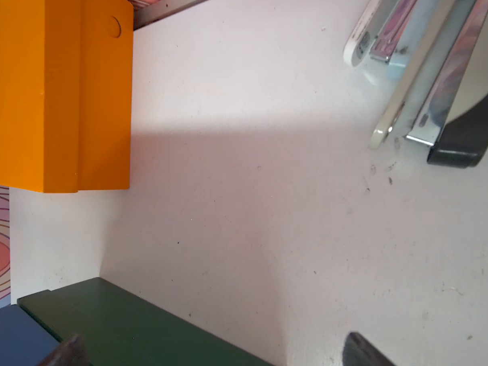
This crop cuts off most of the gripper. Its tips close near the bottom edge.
the orange box seen at column 48, row 37 offset from gripper (L/R) - 19.5 cm left
Vertical fingertip aim correction toward the orange box seen at column 48, row 37 (wrist cam) - up
camera depth of the orange box seen at column 48, row 37 - 30.7 cm
